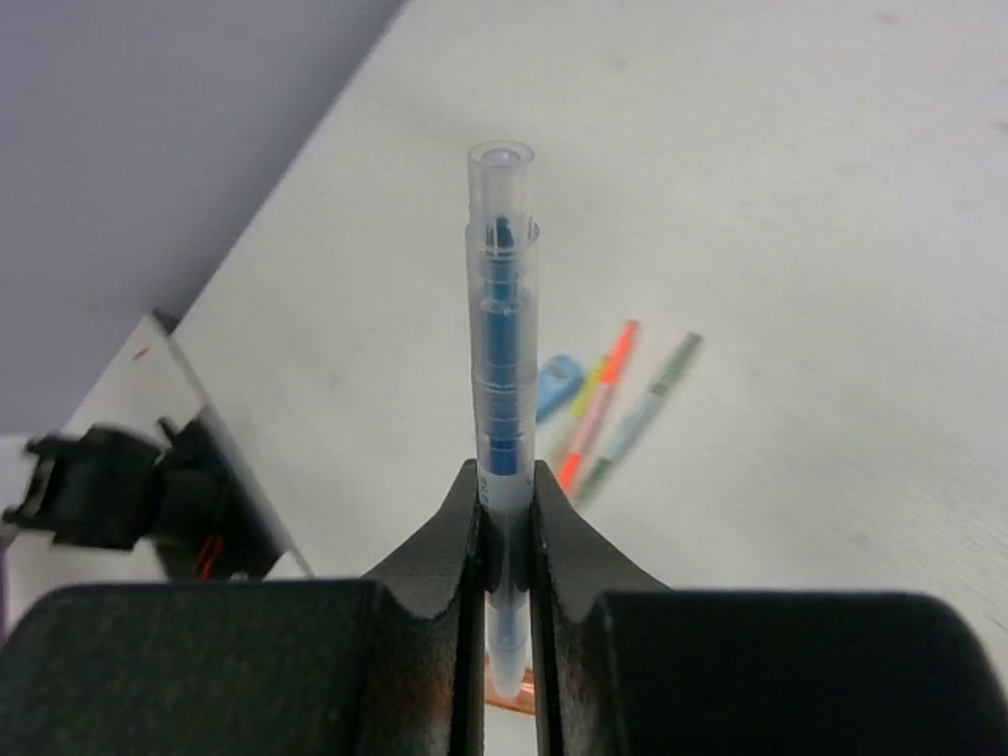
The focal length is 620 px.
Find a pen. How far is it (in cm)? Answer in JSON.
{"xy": [646, 410], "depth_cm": 37.5}
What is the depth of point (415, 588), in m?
0.08
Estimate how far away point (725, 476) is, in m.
0.34
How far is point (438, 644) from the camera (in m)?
0.06
